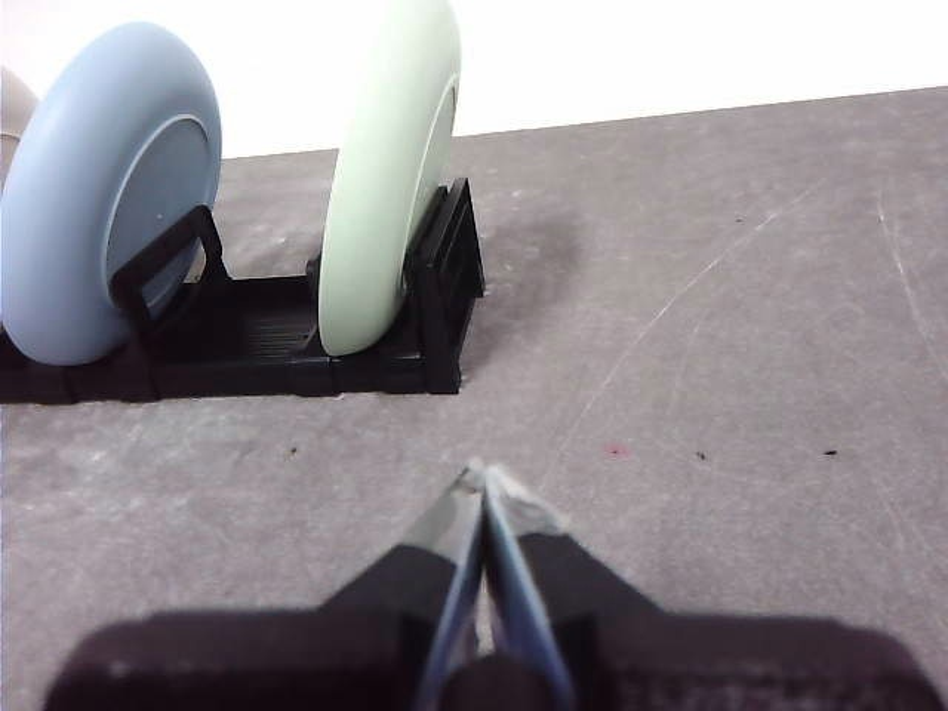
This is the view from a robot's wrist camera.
the plate at (116,159) left or right of hand ... left
TCP to the plate at (116,159) along tool axis (millimeters) ... 214
